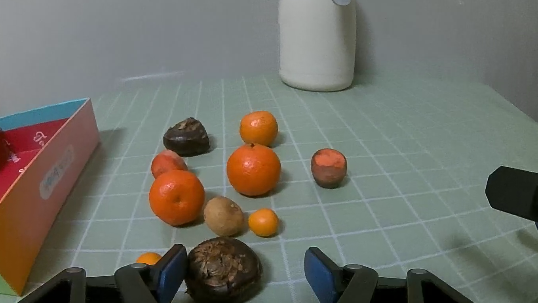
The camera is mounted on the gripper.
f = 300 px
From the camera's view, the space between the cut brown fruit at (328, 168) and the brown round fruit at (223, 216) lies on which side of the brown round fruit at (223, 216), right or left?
Right.
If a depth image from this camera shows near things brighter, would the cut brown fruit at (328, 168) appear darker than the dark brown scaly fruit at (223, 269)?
Yes.
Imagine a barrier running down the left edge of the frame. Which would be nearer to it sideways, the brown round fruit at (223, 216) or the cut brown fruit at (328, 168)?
The brown round fruit.
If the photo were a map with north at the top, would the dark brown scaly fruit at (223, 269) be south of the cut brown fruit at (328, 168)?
Yes.
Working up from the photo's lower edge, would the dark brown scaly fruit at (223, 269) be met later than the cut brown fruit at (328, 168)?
No.
